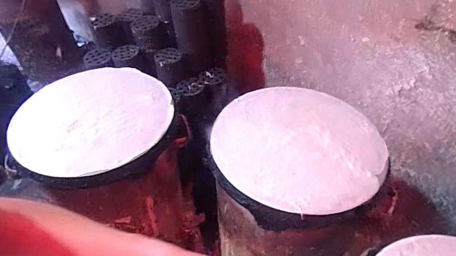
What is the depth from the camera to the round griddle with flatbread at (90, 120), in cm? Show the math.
Edge pixels: (9, 152), (174, 106)
Actual size across the view ~ 42.0 cm
Apparent size = sqrt((174 - 9)**2 + (152 - 106)**2) = 171 px
Focal length ~ 330 px
Depth = focal length * actual size / apparent size = 330 * 42.0 / 171 = 81.1 cm
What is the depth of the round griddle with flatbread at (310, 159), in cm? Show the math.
Edge pixels: (207, 158), (389, 158)
Actual size across the view ~ 40.5 cm
Apparent size = 389 - 207 = 182 px
Depth = focal length * actual size / apparent size = 330 * 40.5 / 182 = 73.4 cm
